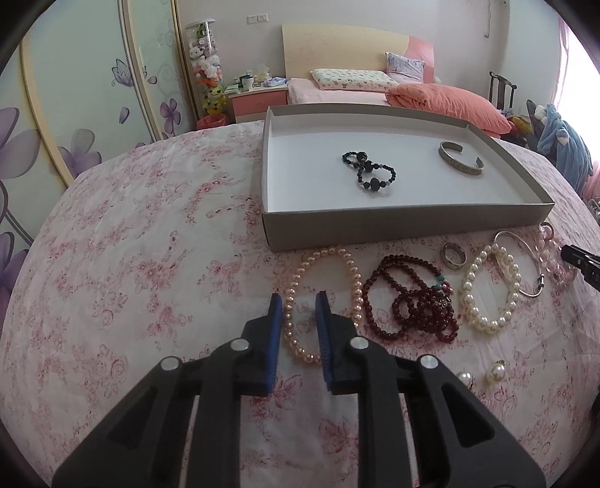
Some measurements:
So how far away from us is the spot at (433, 128) in this picture (cm)? A rough figure will do. -> Roughly 27 cm from the viewpoint.
Which lies at the greater depth: the spot at (283, 292) or the spot at (217, 163)? -> The spot at (217, 163) is the farther one.
The spot at (383, 431) nearer to the lens than the spot at (263, 409)? -> yes
